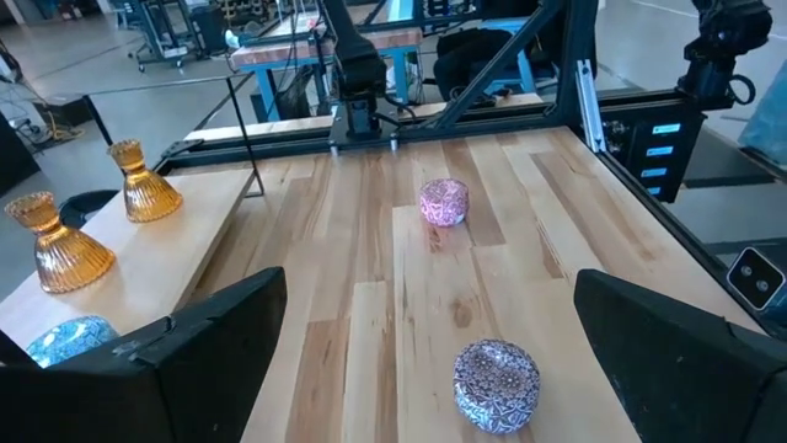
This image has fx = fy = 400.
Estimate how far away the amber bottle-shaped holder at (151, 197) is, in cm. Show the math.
Physical span ≈ 10.0 cm
Opposite edges: (135, 141), (157, 218)
Span in pixels = sqrt((157 - 135)^2 + (218 - 141)^2) = 80 px
Depth = focal length * physical span / span in pixels = 400 * 10.0 / 80 = 50.0 cm
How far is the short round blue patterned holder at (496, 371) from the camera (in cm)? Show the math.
Physical span ≈ 5.9 cm
Opposite edges: (454, 387), (539, 387)
Span in pixels = 539 - 454 = 85 px
Depth = focal length * physical span / span in pixels = 400 * 5.9 / 85 = 27.8 cm
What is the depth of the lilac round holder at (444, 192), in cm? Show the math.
Physical span ≈ 5.8 cm
Opposite edges: (421, 202), (467, 202)
Span in pixels = 467 - 421 = 46 px
Depth = focal length * physical span / span in pixels = 400 * 5.8 / 46 = 50.4 cm
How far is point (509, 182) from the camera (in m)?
0.59
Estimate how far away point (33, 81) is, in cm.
387.5
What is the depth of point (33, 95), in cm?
344.2
